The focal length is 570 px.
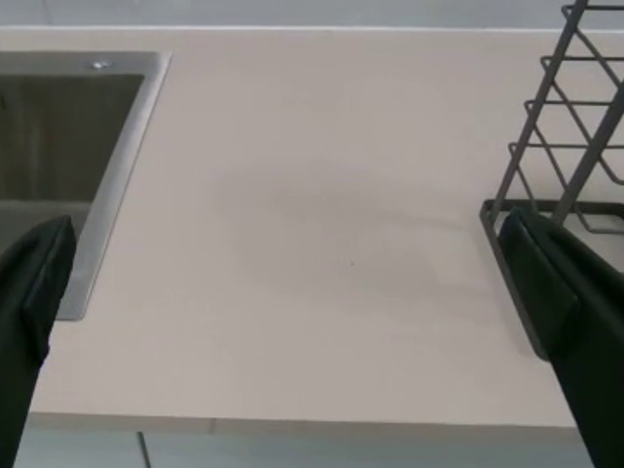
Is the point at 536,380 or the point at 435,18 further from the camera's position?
the point at 435,18

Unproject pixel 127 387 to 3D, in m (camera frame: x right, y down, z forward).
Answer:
(-0.109, 0.091, 0.322)

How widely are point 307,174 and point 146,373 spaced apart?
23.9 centimetres

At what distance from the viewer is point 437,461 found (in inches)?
14.76

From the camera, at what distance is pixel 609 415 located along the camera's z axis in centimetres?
9.5

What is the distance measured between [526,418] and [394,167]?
0.255 meters

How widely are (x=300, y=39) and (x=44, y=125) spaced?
335 mm

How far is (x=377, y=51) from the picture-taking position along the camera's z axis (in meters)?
0.719

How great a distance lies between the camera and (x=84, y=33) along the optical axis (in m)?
0.718

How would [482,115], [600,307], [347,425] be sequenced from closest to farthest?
[600,307]
[347,425]
[482,115]

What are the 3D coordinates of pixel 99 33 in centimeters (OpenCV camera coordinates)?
(-27.4, -25.8, 72.0)

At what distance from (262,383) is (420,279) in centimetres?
14.3

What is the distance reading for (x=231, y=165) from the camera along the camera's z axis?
0.506m

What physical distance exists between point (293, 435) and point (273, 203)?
0.205 meters

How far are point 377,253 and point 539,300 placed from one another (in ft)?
1.030

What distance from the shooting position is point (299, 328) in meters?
0.368

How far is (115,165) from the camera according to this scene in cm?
49.3

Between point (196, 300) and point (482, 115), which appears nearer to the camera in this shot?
point (196, 300)

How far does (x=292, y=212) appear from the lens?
0.460 meters

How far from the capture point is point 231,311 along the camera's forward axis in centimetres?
37.5

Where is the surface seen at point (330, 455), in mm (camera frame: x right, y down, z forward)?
(12, 143, 362)

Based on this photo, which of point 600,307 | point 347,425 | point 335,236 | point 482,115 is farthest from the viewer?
point 482,115

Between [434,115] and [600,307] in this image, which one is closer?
[600,307]
